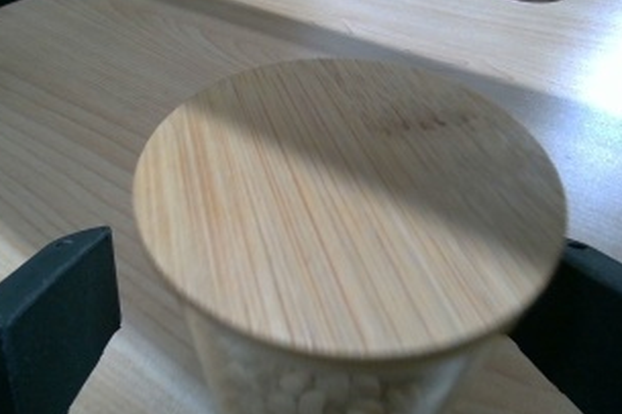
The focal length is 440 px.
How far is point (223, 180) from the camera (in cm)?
7.3
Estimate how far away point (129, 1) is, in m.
0.328
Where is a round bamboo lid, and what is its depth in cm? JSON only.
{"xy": [351, 200], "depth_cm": 6.9}
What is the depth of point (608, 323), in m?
0.069
